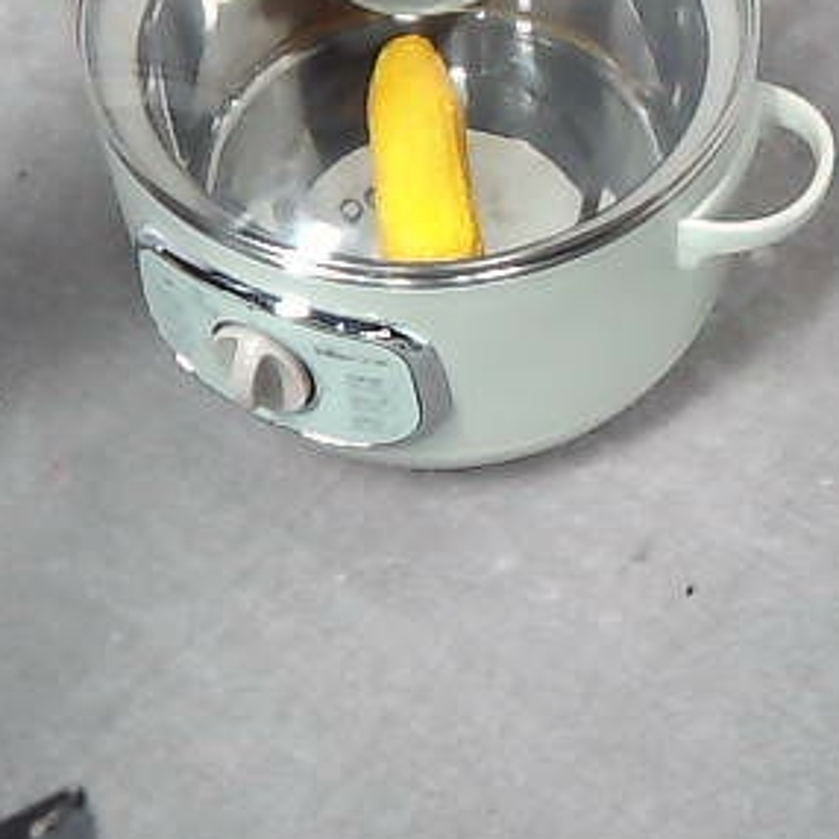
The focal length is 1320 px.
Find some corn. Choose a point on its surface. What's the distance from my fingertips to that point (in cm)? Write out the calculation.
Where the fingertips would meet: at (526, 825), depth ≈ 13.4 cm
Corn: at (420, 148), depth ≈ 51.4 cm
Forward = object depth − fingertip depth = 51.4 − 13.4 = 38.0 cm
Right of the fingertips ≈ -4.1 cm
Down from the fingertips ≈ -19.0 cm
Distance = √(forward² + right² + down²) = √(38.0² + (-4.1)² + (-19.0)²) = 42.7 cm
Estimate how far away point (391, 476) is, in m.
0.544
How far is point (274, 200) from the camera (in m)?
0.565
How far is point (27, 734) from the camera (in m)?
0.495
